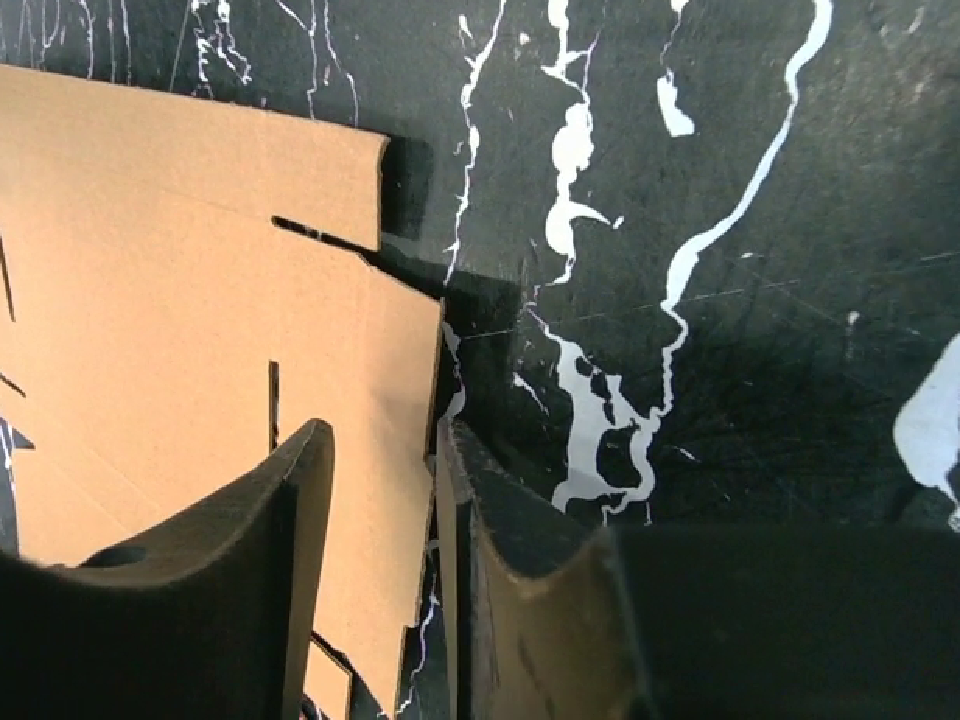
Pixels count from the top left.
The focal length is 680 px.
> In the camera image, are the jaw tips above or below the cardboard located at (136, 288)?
below
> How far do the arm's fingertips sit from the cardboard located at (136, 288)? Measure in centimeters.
13.9
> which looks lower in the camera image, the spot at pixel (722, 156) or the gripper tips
the gripper tips
